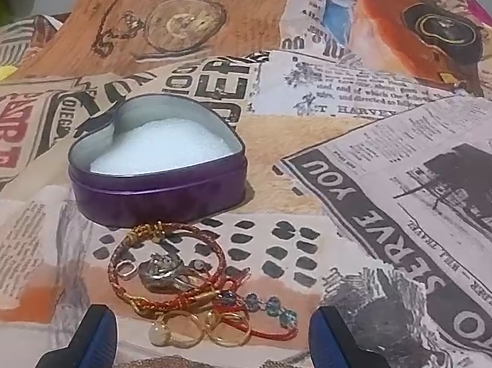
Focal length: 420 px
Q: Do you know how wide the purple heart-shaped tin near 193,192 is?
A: Approx. 9.8 centimeters.
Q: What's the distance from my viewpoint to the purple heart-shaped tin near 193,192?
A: Approx. 22.2 centimeters.
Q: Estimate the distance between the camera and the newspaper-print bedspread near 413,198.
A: Approx. 22.3 centimeters.
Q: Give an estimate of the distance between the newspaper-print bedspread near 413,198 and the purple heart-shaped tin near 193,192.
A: Approx. 12.9 centimeters.
